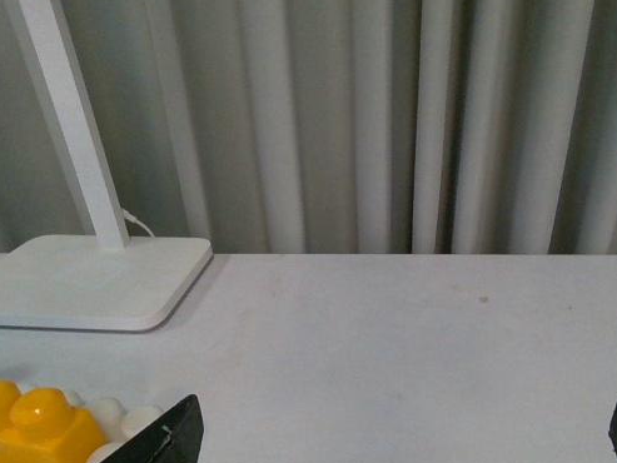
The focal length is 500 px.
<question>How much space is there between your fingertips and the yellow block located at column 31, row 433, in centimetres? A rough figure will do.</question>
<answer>approx. 24 centimetres</answer>
